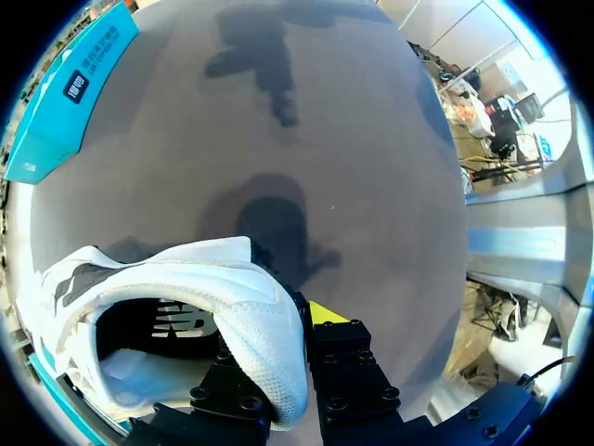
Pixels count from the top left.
- measured depth of point 162,190 (meters): 0.177
- range to point 259,122 (meters): 0.191
- sensor-to-point 148,231 distance (meters): 0.174
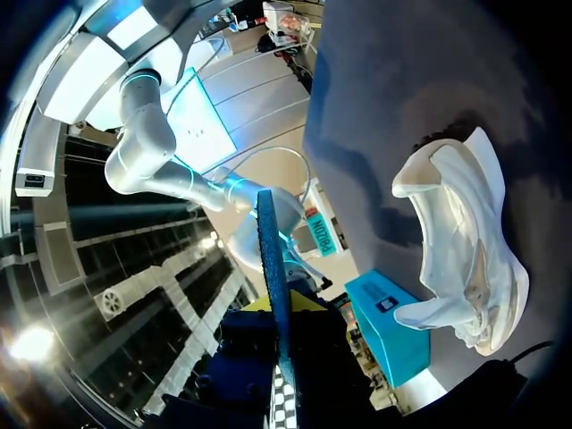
- measured depth of point 278,130 (meters): 2.042
- range to point 295,281 (meters): 0.315
- sensor-to-point 317,115 distance (meters): 0.524
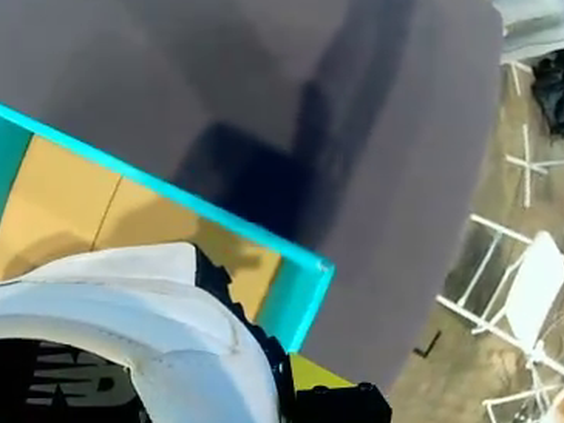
- measured depth of point 11,263 (meters): 0.308
- range to point 308,139 (meters): 0.394
- sensor-to-point 289,10 distance (meters): 0.394
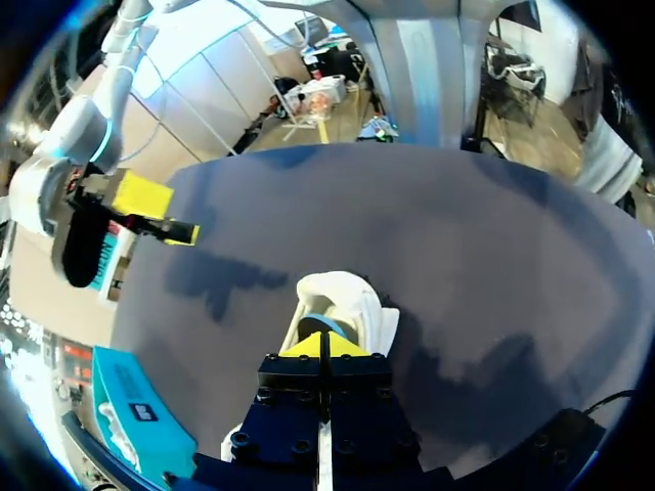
- measured depth of point 345,252 (meters): 0.283
- range to point 219,93 (meters): 1.586
- sensor-to-point 281,265 distance (meters): 0.311
